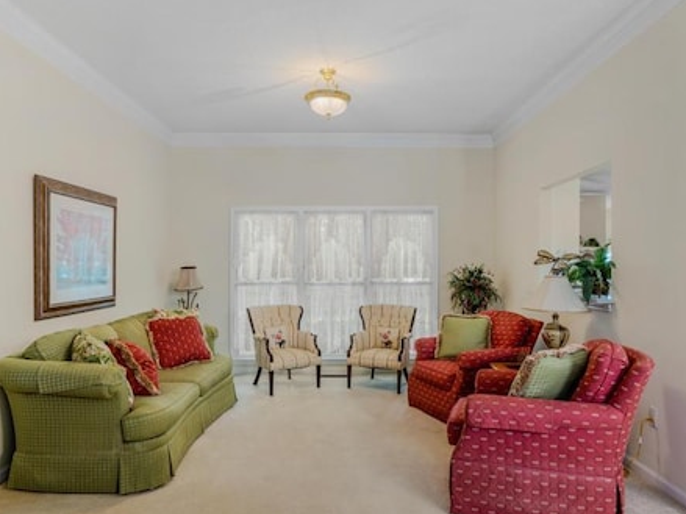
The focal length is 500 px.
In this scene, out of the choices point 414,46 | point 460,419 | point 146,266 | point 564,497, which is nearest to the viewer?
point 564,497

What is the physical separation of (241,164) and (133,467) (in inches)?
163

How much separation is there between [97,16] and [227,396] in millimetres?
3309

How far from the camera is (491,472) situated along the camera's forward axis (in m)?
2.69

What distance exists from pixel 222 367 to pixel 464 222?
3.52 m

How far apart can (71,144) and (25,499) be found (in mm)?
2612

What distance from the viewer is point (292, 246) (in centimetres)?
640

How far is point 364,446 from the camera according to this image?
3.87 m

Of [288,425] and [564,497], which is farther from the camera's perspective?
[288,425]

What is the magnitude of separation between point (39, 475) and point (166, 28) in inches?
120

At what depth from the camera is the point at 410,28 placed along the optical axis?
351cm

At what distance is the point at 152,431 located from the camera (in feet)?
10.2

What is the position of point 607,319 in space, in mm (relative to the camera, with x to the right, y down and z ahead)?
(1967, 467, 3686)

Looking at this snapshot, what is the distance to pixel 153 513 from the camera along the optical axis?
281 cm

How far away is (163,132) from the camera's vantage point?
237 inches

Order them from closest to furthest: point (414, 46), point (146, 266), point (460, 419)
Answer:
point (460, 419)
point (414, 46)
point (146, 266)

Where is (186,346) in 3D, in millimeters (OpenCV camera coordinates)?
(-1438, 824, 4595)

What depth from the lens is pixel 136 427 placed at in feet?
10.1

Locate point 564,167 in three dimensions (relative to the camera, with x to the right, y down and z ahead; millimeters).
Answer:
(1974, -789, 4429)

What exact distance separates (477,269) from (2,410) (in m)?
4.96

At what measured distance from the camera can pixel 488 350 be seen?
4.30 meters

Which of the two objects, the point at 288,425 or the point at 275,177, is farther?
the point at 275,177
